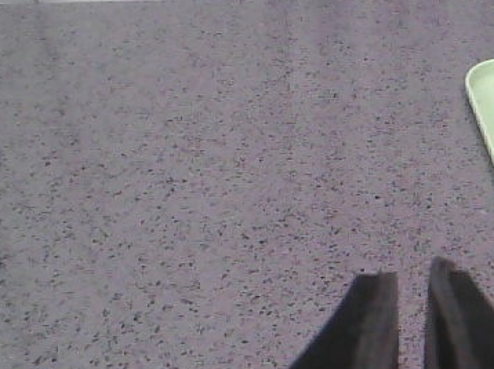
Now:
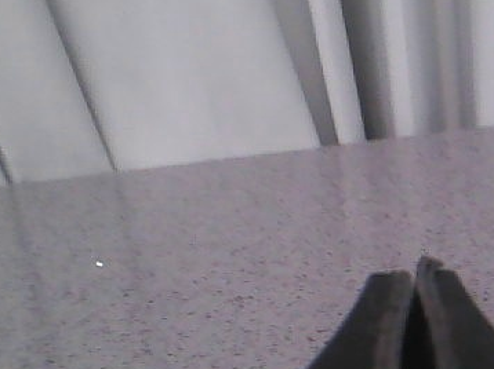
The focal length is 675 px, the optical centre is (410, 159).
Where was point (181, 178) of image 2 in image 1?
[111, 21]
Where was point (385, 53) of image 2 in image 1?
out of view
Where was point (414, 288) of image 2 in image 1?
on the gripper
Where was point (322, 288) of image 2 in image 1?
[259, 177]
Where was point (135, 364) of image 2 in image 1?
[57, 248]
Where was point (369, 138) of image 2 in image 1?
out of view
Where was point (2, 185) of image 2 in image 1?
out of view
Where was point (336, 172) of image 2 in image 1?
[283, 34]
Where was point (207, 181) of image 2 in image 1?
[140, 28]
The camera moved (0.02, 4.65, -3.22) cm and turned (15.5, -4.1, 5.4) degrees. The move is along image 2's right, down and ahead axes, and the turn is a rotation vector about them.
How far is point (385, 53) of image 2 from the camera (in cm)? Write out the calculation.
Same point in image 1: out of view, so can't triangulate
Estimated depth ≈ 64.3 cm
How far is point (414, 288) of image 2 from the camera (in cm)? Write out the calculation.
Same point in image 1: it moves with the camera, so can't triangulate
Estimated depth ≈ 11.5 cm
